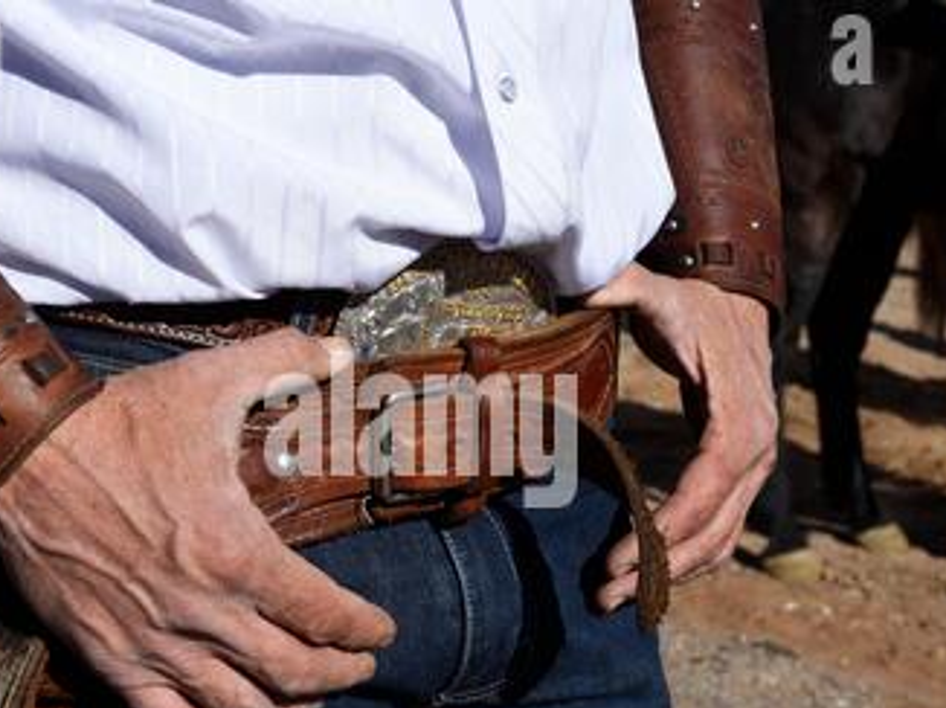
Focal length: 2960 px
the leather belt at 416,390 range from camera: 151 cm
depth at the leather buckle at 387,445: 150 cm
